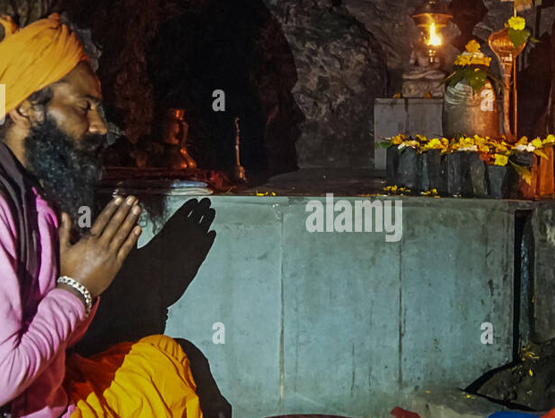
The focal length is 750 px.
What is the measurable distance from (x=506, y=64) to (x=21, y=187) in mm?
5621

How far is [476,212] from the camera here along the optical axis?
4852 millimetres

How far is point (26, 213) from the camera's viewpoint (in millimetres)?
3107

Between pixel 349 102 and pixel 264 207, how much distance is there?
5956 millimetres

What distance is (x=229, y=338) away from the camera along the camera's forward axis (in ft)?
16.2

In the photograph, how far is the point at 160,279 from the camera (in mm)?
4931

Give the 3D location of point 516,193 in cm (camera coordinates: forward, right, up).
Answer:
(512, 168, 11)

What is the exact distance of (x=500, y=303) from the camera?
4.80 m

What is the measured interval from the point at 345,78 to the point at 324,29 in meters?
0.74

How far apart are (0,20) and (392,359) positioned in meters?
3.02

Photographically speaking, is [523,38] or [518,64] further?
[518,64]

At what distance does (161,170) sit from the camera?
6.55 meters

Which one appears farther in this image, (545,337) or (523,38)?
(523,38)

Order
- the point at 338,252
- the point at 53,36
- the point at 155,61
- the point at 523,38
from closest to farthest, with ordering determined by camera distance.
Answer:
the point at 53,36 < the point at 338,252 < the point at 523,38 < the point at 155,61

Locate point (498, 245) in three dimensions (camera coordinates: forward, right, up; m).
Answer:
(4.82, 1.46, -0.24)

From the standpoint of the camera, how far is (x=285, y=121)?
1062 centimetres

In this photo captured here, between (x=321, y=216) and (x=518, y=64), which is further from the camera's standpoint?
(x=518, y=64)

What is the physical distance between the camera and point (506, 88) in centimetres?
726

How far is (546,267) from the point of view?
493 cm

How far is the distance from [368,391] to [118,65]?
458 cm

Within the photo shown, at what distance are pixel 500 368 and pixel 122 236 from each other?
279cm

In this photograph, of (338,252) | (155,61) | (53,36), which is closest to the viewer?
(53,36)

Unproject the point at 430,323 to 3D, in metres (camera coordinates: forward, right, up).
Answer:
(4.82, 1.01, -0.76)
